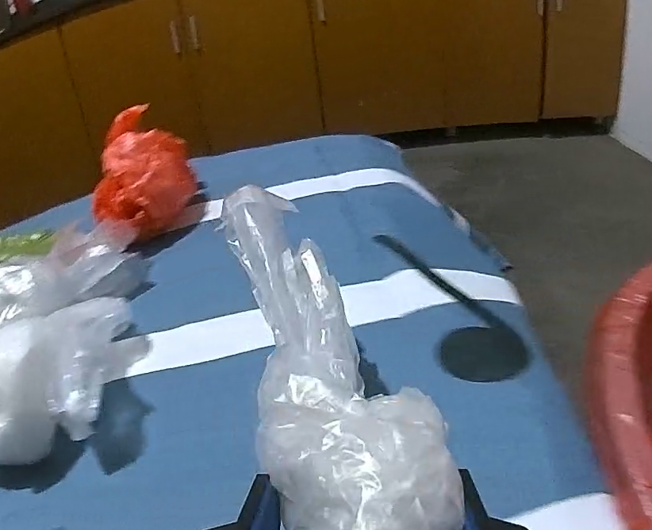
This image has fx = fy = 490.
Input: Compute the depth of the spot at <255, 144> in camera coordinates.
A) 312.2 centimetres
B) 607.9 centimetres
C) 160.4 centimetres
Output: C
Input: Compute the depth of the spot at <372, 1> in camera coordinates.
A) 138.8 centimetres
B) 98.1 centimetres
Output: A
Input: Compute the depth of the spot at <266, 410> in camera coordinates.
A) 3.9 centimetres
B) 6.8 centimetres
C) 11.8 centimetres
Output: C
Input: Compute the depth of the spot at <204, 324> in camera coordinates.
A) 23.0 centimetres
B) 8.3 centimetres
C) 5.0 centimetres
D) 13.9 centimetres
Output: A
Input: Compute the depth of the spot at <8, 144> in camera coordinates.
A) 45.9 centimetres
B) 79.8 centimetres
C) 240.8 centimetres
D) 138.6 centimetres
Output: D
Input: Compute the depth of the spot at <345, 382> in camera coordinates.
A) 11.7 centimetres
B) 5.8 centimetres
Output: A
